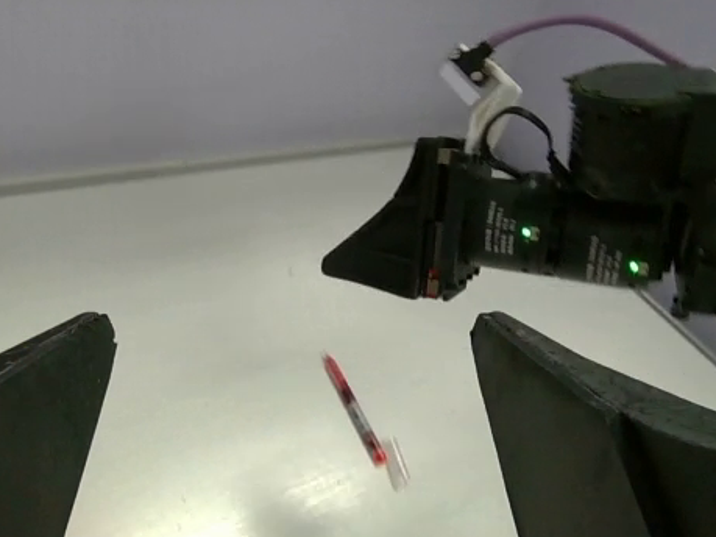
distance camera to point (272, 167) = 801 millimeters.
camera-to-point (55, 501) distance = 116 millimeters.
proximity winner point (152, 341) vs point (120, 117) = Point (152, 341).
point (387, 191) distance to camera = 844 millimeters.
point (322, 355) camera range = 604 millimeters.
